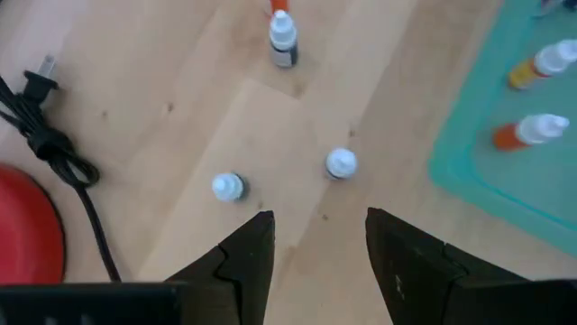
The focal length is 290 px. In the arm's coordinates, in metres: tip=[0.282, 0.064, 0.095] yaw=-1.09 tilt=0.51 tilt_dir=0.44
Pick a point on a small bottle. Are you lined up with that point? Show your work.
Small bottle: at (539, 127)
Going straight down, the gripper lands at: (302, 215)
Offset right in the image ≈ 0.144 m
Offset up in the image ≈ 0.052 m
Image right, in the arm's axes = (cos(yaw), sin(yaw)) = (cos(-1.09), sin(-1.09)) = (0.462, -0.887)
Image up, in the arm's axes = (-sin(yaw), cos(yaw)) = (0.887, 0.462)
Move = offset right * image right + offset up * image up = 0.144 * (0.462, -0.887) + 0.052 * (0.887, 0.462) = (0.113, -0.104) m
Goal = tip + move = (0.282, 0.064) + (0.113, -0.104) = (0.395, -0.040) m
Length of the move = sqrt(0.113^2 + (-0.104)^2) = 0.154 m
Lined up (within 0.02 m)? 0.154 >= 0.02, so no
